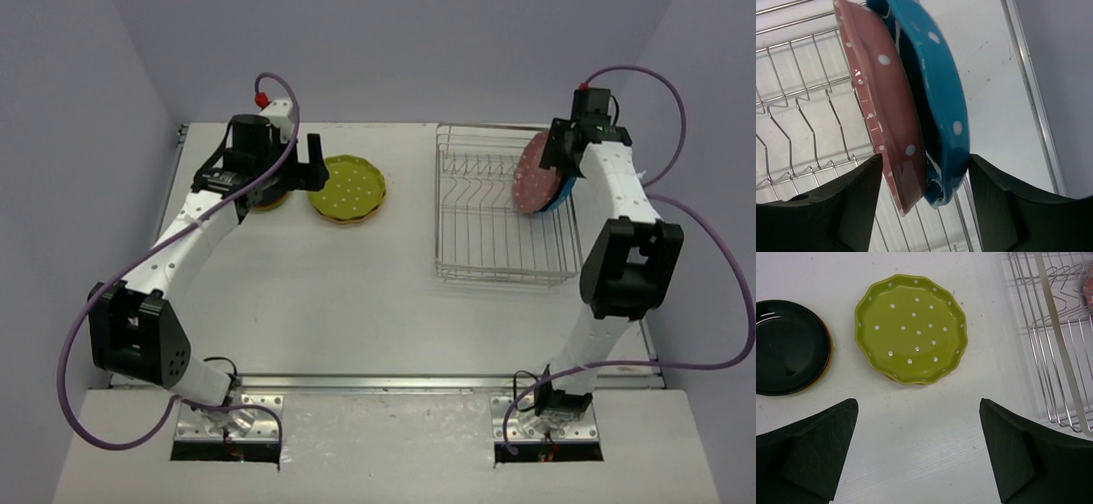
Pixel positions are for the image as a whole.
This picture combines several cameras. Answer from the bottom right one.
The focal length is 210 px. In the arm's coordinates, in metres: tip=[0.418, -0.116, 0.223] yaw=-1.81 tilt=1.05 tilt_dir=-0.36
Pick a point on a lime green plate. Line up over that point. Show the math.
Lime green plate: at (911, 328)
Spot straight below the gripper: (896, 409)
Gap right in the picture: about 0.020 m
Gap up in the picture: about 0.136 m
Picture right, in the arm's axes = (cos(yaw), sin(yaw)) = (cos(-1.81), sin(-1.81)) = (-0.237, -0.972)
Picture up, in the arm's axes = (-sin(yaw), cos(yaw)) = (0.972, -0.237)
Move = gap right * picture right + gap up * picture up = 0.020 * (-0.237, -0.972) + 0.136 * (0.972, -0.237) = (0.127, -0.052) m
Goal = tip + move = (0.418, -0.116) + (0.127, -0.052) = (0.545, -0.168) m
Distance to move = sqrt(0.127^2 + (-0.052)^2) = 0.137 m
Lined up to begin with (within 0.02 m)? 0.137 >= 0.02, so no
